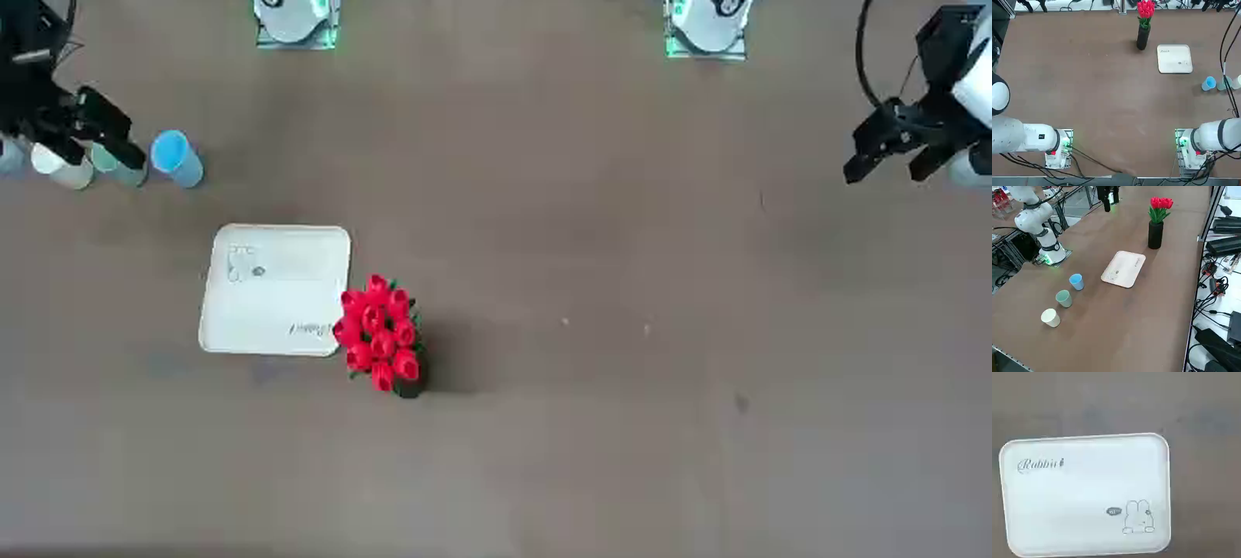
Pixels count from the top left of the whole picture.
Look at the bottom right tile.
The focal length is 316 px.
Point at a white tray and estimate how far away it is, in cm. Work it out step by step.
Pixel: (1085, 495)
Edges: (1003, 500), (1169, 492)
Span in pixels = sqrt((1169 - 1003)^2 + (500 - 492)^2) = 166 px
True span: about 31.1 cm
Depth = focal length * true span / span in pixels = 316 * 31.1 / 166 = 59.2 cm
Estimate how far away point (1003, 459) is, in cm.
57.8
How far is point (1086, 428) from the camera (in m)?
0.57
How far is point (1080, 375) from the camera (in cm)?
55.4
